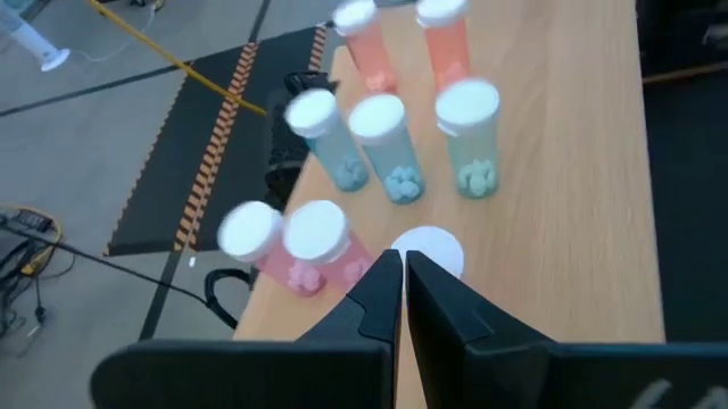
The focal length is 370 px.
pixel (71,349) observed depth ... 155 centimetres
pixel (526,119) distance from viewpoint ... 22 centimetres
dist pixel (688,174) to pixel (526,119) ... 21 centimetres
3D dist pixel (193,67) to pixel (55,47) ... 196 centimetres
